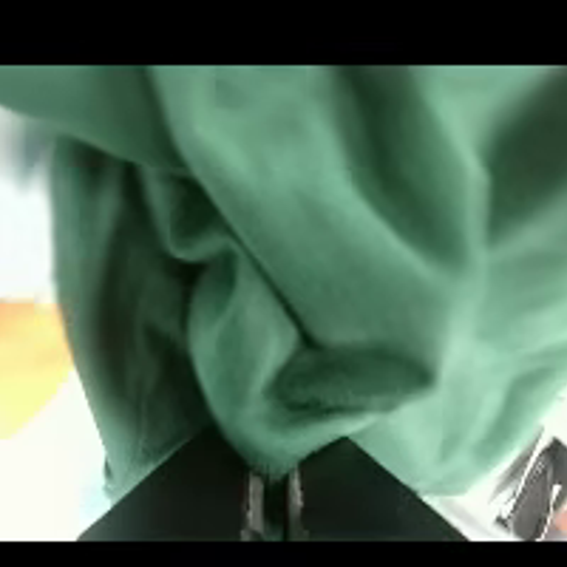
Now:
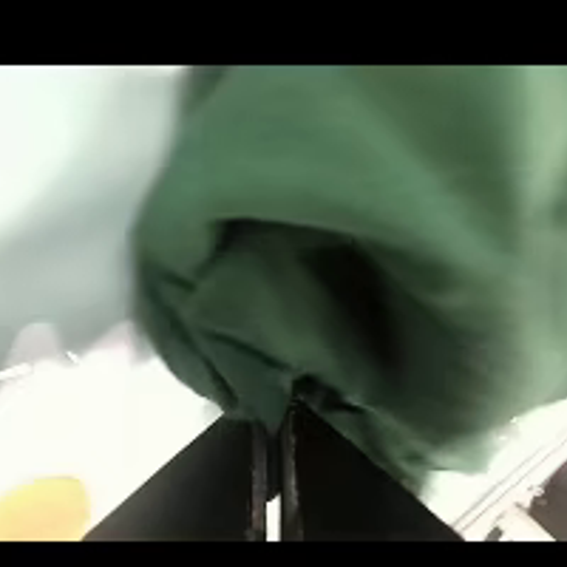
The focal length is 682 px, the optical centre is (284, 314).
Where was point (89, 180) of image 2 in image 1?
out of view
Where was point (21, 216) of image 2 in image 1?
out of view
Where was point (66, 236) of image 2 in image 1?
out of view
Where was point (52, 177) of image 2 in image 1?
out of view
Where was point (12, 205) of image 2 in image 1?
out of view
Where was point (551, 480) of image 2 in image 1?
out of view
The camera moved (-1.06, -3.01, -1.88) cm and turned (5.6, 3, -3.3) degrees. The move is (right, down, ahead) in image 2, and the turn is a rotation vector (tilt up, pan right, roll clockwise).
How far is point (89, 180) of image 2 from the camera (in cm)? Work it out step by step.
Match in image 1: out of view, so can't triangulate
Depth ≈ 13.5 cm
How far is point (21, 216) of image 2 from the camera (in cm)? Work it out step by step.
Match in image 1: out of view, so can't triangulate
Depth ≈ 12.8 cm
